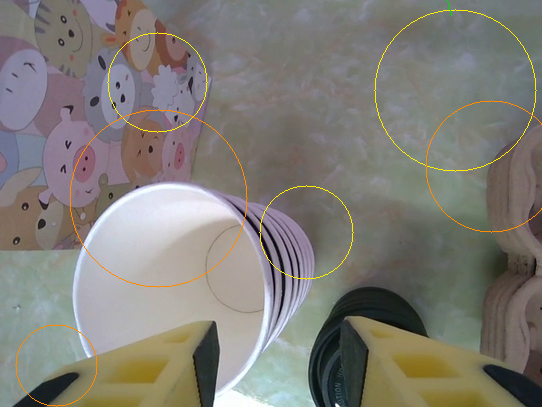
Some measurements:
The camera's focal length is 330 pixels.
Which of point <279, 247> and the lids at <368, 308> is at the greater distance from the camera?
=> the lids at <368, 308>
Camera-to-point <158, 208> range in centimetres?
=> 15.6 cm
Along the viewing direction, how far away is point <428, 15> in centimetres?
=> 34.8 cm
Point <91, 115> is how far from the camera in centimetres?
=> 24.0 cm
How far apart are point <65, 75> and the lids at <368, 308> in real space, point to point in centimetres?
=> 26.6 cm
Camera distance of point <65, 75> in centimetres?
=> 21.8 cm
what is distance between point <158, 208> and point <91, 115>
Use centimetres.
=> 13.4 cm
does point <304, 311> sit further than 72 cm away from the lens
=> no
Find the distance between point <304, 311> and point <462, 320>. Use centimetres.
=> 15.0 cm
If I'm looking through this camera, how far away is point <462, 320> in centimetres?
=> 30.6 cm
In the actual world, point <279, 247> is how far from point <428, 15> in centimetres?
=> 33.3 cm
